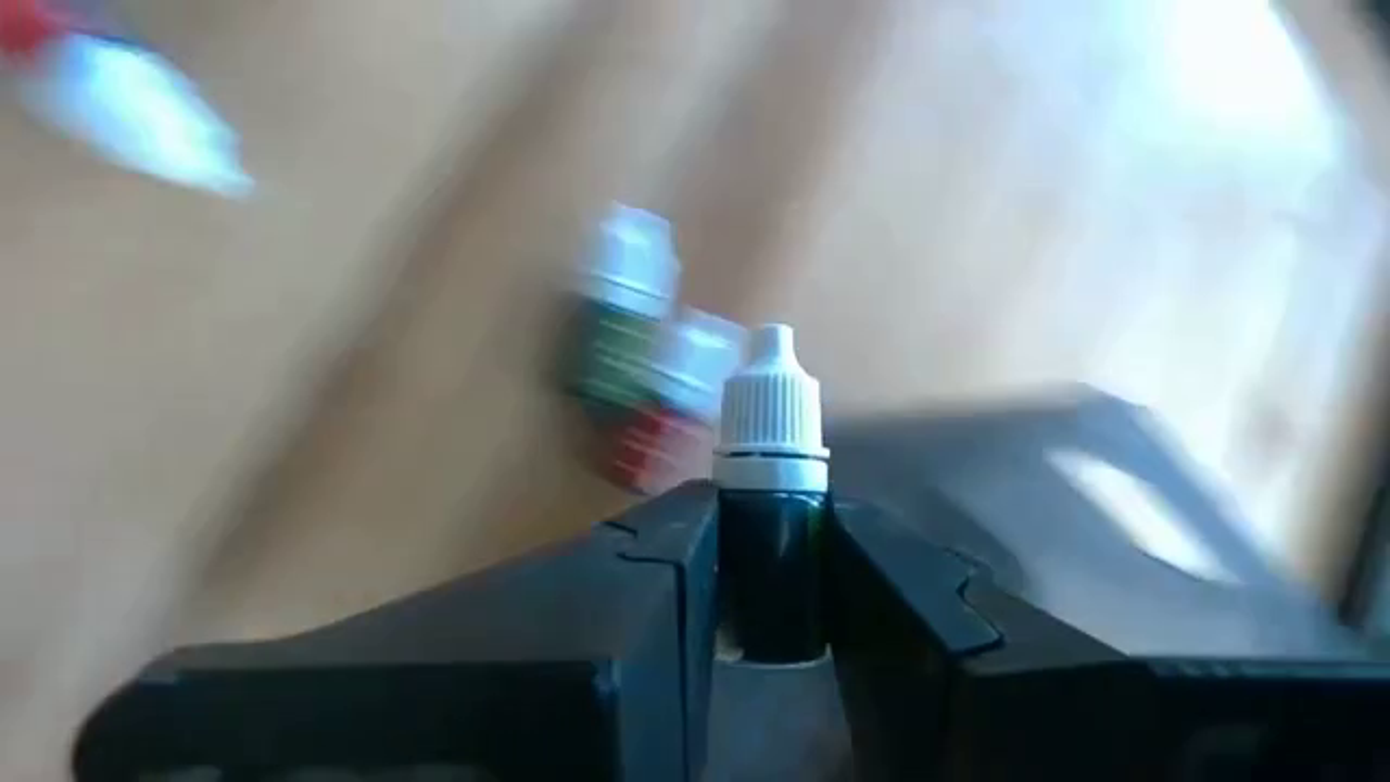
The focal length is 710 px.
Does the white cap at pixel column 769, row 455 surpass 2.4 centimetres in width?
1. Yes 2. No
2
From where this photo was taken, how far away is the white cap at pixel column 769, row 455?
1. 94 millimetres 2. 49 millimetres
1
